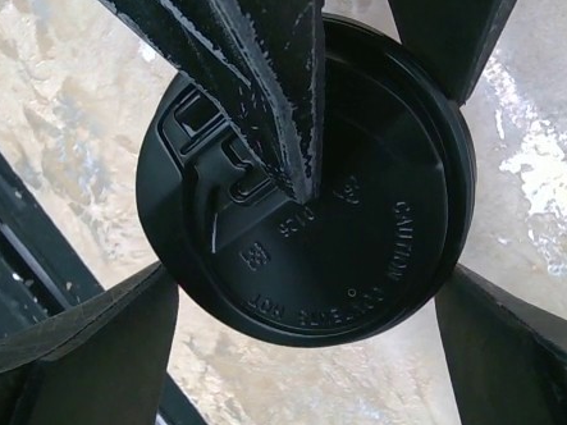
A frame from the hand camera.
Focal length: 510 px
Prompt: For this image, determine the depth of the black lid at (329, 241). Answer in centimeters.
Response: 12.2 cm.

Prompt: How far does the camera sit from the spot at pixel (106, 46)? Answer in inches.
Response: 9.9 in.

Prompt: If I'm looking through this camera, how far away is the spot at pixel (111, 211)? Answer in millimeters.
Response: 279 mm.

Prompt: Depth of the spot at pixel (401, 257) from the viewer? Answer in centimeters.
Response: 12.0 cm.

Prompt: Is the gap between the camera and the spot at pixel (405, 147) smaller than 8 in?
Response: Yes.

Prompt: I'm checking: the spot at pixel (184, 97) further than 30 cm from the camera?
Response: No.

